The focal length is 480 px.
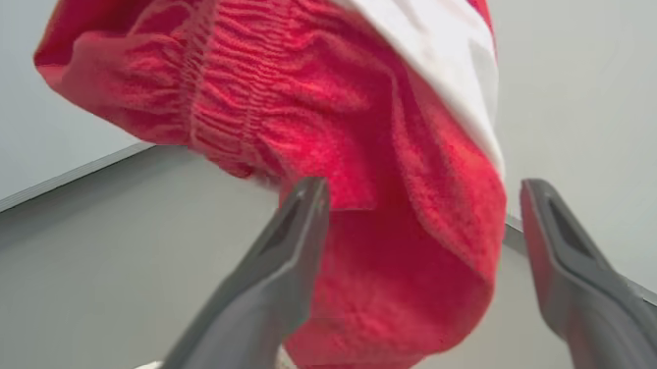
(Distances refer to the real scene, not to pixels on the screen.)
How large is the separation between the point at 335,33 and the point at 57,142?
2.796 feet

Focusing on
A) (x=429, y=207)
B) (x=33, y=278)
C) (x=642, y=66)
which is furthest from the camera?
(x=33, y=278)

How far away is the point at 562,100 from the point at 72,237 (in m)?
0.840

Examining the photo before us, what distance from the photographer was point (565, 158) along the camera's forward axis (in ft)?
2.506

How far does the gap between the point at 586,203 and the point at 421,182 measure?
756 mm

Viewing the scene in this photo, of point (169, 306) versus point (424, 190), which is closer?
point (424, 190)

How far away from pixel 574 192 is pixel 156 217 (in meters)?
0.747

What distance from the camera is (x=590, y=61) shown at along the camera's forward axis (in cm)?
67.0

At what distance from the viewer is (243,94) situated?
13.5cm

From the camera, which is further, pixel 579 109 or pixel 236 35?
pixel 579 109

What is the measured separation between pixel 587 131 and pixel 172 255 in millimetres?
712

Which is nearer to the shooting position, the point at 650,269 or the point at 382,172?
the point at 382,172

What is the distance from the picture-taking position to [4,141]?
31.69 inches

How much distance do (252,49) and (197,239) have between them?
2.703ft

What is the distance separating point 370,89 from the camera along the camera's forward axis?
13.2 centimetres

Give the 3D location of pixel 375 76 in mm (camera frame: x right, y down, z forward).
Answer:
(12, -29, 130)

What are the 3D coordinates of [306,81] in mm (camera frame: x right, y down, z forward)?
(-6, -27, 134)

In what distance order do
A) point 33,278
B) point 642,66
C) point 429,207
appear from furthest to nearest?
point 33,278 > point 642,66 > point 429,207

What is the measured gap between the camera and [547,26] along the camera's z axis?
0.692 meters

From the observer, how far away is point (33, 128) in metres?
0.826

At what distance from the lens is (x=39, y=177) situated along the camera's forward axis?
34.35 inches

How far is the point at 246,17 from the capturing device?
13.2cm

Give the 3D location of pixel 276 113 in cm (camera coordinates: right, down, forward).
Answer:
(-1.4, -1.9, 13.5)
